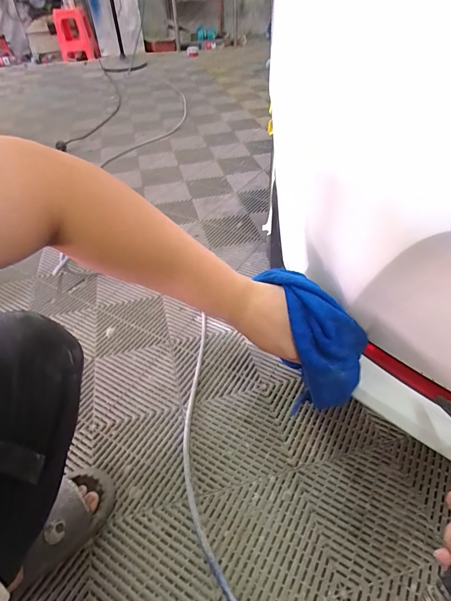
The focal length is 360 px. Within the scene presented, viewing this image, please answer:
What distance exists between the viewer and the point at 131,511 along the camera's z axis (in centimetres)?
69.2

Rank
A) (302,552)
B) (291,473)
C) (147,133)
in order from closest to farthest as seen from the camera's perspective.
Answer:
(302,552), (291,473), (147,133)

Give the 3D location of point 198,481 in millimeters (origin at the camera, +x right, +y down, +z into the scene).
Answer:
(-55, 371, 729)

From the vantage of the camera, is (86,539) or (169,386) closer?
(86,539)

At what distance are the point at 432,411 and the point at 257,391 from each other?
49.9cm

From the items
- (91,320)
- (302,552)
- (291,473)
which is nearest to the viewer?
(302,552)

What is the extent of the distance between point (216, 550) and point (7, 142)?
698 millimetres

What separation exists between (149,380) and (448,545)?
0.743m

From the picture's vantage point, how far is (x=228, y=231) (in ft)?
4.768

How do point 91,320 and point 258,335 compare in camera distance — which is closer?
point 258,335

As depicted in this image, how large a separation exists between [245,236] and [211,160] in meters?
0.724

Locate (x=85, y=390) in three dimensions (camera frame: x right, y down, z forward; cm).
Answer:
(-35.7, 22.9, 90.6)

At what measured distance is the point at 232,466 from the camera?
29.70 inches

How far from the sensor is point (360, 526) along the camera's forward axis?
0.669 meters

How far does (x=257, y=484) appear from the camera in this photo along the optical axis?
2.379 feet

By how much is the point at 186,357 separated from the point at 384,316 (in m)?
0.665

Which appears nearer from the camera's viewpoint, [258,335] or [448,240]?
[448,240]

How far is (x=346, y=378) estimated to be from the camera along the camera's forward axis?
1.455ft

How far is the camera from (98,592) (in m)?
0.602

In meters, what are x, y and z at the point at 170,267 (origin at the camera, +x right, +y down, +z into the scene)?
(-0.059, -0.035, 0.380)

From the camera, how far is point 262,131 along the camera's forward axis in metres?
2.077

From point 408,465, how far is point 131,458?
0.588 metres

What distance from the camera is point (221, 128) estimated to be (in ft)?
7.306
